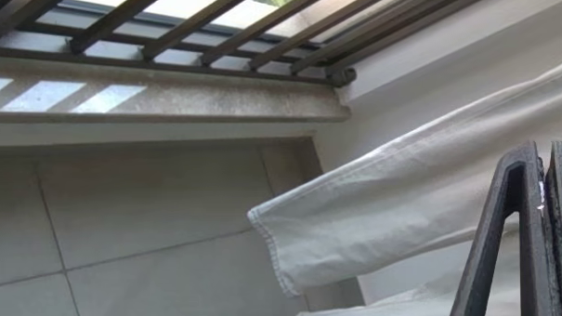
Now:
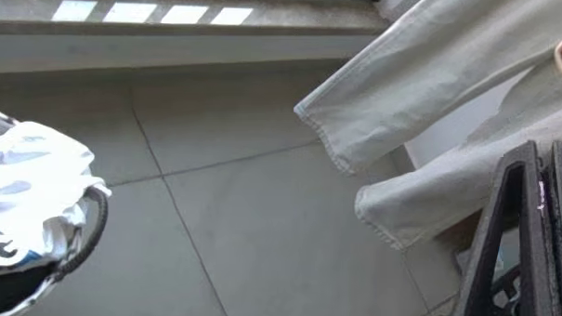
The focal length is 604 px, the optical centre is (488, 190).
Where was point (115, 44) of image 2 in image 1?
[32, 126]
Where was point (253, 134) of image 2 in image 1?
[179, 220]
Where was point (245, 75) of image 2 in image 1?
[179, 151]
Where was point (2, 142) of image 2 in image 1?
out of view
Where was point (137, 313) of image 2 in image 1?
out of view
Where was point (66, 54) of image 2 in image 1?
out of view
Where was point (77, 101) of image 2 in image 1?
out of view
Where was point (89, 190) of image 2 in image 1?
out of view
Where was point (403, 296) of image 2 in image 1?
out of view
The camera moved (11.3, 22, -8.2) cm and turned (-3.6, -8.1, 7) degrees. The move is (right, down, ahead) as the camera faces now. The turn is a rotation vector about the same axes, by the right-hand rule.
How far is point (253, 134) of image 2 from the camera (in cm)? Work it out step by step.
Same point in image 1: (179, 220)
Lens distortion: small
Without the rotation = (179, 220) rotated by (3.6, 8.1, -7) degrees = (284, 212)
Disparity in y = 212 - 134 = 78 px
Pixels from centre = 212 - 190 = 22 px
Depth = (focal length * move down - pixels from centre * move ahead) / disparity = (604 * 22 - 22 * (-8.2)) / 78 = (13288 - (-180.4)) / 78 = 13468.4 / 78 = 172.7 cm
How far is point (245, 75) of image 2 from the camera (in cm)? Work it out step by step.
Same point in image 1: (179, 151)
Lens distortion: small
Without the rotation = (179, 151) rotated by (3.6, 8.1, -7) degrees = (274, 147)
Disparity in y = 147 - 75 = 72 px
Pixels from centre = 147 - 190 = -43 px
Depth = (focal length * move down - pixels from centre * move ahead) / disparity = (604 * 22 - (-43) * (-8.2)) / 72 = (13288 - 352.6) / 72 = 12935.4 / 72 = 179.7 cm
